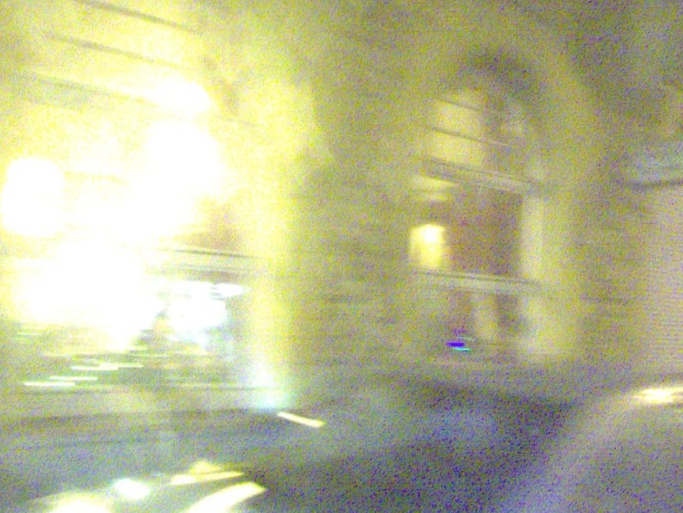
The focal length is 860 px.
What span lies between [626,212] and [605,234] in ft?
1.21

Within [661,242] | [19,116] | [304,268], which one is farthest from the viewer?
[661,242]

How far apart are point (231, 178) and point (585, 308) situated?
3775 millimetres

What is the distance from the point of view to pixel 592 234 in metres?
8.45

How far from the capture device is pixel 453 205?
30.8 feet

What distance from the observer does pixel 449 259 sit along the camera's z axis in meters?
9.29

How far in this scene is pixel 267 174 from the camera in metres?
6.51

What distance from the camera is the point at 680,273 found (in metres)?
10.0

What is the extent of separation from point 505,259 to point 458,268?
3.38 ft

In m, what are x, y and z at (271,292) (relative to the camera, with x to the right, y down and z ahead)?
(-0.50, 0.26, 6.38)

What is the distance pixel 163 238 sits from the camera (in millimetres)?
6069

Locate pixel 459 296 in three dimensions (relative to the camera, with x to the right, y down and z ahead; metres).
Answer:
(1.27, 0.41, 9.20)

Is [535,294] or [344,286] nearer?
[344,286]

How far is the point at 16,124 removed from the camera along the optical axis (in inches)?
203

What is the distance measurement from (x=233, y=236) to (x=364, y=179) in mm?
1080

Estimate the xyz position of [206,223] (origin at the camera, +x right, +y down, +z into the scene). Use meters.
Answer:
(-0.96, -0.22, 6.32)

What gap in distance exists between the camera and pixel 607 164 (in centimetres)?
863

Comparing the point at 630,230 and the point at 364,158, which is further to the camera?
the point at 630,230

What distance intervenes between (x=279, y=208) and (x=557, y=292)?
325 centimetres

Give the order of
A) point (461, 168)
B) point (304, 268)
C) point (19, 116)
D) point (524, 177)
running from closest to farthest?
point (19, 116) < point (304, 268) < point (461, 168) < point (524, 177)

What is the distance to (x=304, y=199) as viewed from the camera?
251 inches

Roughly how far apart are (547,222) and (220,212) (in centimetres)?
344

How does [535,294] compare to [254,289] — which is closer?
[254,289]
